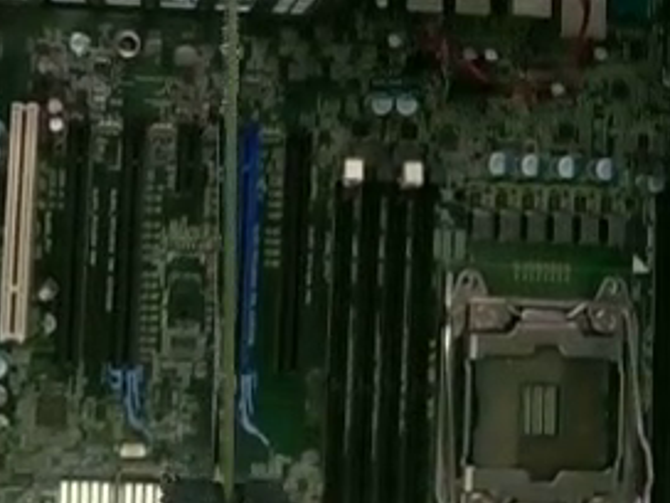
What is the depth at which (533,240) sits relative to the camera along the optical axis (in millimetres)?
380

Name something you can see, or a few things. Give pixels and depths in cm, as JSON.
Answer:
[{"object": "socket", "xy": [540, 398], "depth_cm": 38.6}, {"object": "motherboard", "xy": [181, 287], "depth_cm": 36.2}]

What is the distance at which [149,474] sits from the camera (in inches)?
14.21

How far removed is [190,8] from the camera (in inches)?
13.79

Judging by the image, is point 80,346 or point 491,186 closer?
point 80,346

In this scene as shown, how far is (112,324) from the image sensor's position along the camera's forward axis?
35.6cm

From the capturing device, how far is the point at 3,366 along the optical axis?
34.3cm

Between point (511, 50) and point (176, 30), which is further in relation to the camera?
point (511, 50)

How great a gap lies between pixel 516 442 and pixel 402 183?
10.7 centimetres

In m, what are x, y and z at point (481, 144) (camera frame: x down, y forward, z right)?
(-0.041, 0.381, 0.055)

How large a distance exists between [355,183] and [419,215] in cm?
3.2

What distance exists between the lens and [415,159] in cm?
36.6

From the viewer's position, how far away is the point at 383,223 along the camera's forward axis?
0.372 metres

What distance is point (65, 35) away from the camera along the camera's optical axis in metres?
0.349

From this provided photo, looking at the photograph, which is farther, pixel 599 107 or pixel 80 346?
pixel 599 107

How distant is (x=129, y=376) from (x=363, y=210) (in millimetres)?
106

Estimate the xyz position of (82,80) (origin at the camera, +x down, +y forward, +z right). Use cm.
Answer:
(-6.4, 35.1, -9.4)

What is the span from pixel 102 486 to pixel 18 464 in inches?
1.28
